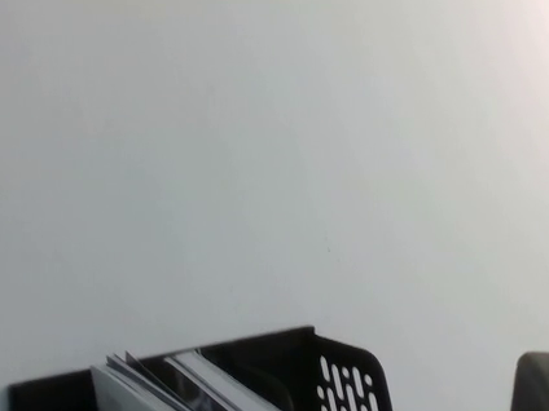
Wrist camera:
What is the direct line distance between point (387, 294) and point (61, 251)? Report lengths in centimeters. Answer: Roughly 26.9 cm in a straight line.
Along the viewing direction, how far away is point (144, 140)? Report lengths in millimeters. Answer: 513 mm.
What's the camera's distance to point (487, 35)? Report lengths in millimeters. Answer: Roughly 686 mm from the viewpoint.
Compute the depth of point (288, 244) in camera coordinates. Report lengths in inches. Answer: 22.7 in.
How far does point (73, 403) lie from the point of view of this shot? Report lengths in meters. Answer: About 0.480 m.
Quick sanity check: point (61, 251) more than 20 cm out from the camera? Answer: Yes.
